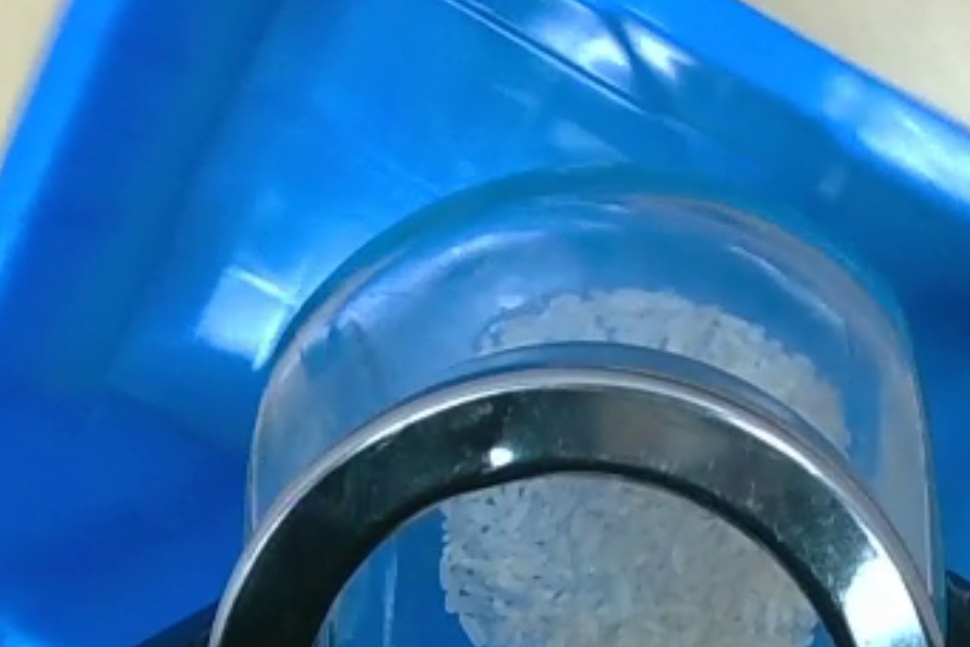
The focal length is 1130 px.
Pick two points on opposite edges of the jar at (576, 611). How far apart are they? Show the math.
Real span ≈ 6.7 cm
Edge pixels: (222, 611), (931, 611)
Span in pixels = 931 − 222 = 709 px
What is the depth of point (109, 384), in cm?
27.8
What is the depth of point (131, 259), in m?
0.262
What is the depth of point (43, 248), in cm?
23.2
